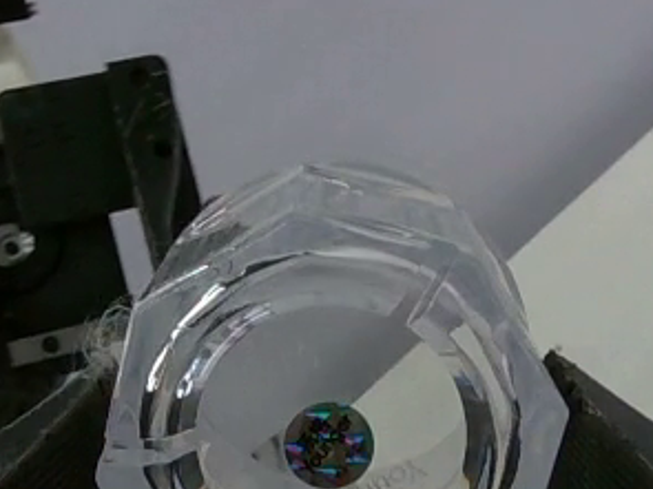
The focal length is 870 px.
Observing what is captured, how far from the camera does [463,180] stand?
885 mm

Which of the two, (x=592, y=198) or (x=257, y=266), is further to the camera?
(x=592, y=198)

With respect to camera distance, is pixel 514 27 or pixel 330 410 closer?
pixel 330 410

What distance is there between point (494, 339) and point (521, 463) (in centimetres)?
1.8

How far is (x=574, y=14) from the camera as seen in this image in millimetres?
844

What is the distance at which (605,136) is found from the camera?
901 millimetres

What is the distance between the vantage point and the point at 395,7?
80.3cm

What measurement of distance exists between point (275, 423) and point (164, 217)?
0.149 metres

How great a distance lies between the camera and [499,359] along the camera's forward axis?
11.5 cm

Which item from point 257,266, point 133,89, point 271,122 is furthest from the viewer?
point 271,122

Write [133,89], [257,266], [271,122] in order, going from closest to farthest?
[257,266]
[133,89]
[271,122]

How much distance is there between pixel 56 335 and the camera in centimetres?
29.5

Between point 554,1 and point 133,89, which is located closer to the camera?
point 133,89

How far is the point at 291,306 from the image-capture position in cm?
11.5

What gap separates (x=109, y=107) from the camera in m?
0.303

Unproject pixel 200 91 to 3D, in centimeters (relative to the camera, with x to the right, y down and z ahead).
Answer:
(-11.5, -13.9, 79.5)

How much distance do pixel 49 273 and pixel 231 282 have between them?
0.666ft

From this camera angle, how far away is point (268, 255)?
113mm

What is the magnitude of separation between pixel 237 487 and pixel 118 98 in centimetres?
19.8

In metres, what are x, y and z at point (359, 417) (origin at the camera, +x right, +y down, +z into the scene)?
(0.005, 0.024, 0.120)

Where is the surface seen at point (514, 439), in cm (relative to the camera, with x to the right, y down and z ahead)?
(2.6, 2.7, 11.7)

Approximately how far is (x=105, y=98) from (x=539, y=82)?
0.640m

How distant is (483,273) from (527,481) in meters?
0.029
